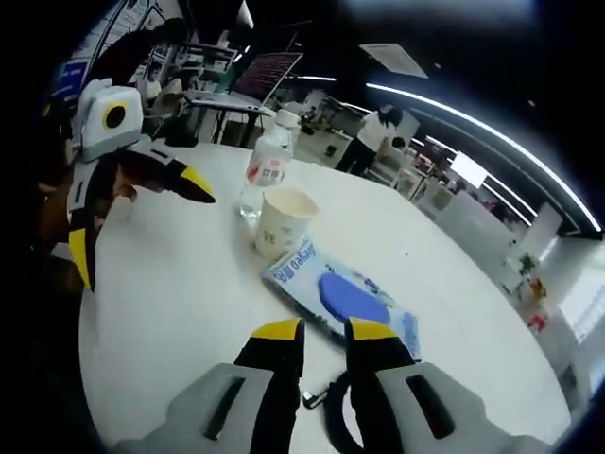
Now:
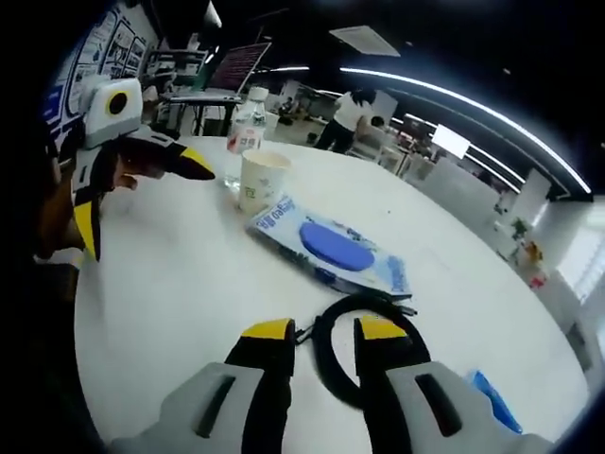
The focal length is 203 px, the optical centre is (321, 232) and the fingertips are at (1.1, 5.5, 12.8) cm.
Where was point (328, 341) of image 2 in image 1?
[339, 408]
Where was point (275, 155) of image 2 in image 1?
[300, 198]
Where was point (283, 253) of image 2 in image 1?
[300, 311]
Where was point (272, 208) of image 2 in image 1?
[292, 256]
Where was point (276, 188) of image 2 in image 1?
[298, 236]
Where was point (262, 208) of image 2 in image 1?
[281, 254]
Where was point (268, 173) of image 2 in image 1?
[292, 222]
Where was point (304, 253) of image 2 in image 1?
[323, 315]
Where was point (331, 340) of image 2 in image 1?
[342, 407]
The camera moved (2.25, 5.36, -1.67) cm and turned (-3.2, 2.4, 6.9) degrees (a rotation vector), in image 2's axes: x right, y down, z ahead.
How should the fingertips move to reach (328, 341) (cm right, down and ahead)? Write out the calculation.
Same point in image 1: (339, 408)
Lens distortion: too large to triangulate
Depth by eye ~ 15.0 cm
Right of the camera ~ 0.6 cm
Down from the camera ~ 9.0 cm
From the fingertips = (right, down, depth) - fingertips = (0.6, 9.0, 15.0) - (1.1, 5.5, 12.8) = (-0.5, 3.5, 2.2) cm
Between the fingers? no
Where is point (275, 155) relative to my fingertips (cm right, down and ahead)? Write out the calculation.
Same point in image 1: (300, 198)
Lens distortion: too large to triangulate
Depth by eye ~ 27.9 cm
Right of the camera ~ -6.8 cm
Down from the camera ~ -11.4 cm
From the fingertips = (right, down, depth) - fingertips = (-6.8, -11.4, 27.9) - (1.1, 5.5, 12.8) = (-7.9, -16.9, 15.1) cm
Between the fingers? no
